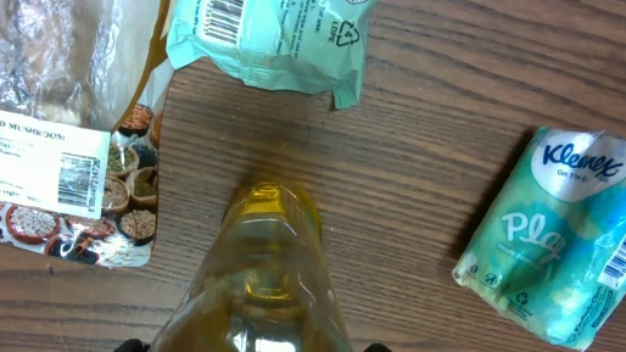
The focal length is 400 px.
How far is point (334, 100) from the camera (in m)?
0.171
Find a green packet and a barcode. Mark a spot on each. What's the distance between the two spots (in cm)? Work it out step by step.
Green packet: pixel (286, 44), depth: about 14.8 cm
Barcode: pixel (222, 26), depth: about 14.8 cm
Gap across the image: about 2.5 cm
Depth gap = 14.8 - 14.8 = 0.0 cm
Total distance = sqrt(gap across the image^2 + depth gap^2) = sqrt(2.5^2 + 0.0^2) = 2.5 cm
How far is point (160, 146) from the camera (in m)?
0.180
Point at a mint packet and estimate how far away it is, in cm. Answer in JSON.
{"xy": [559, 251], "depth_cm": 14.2}
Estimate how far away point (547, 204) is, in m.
0.151
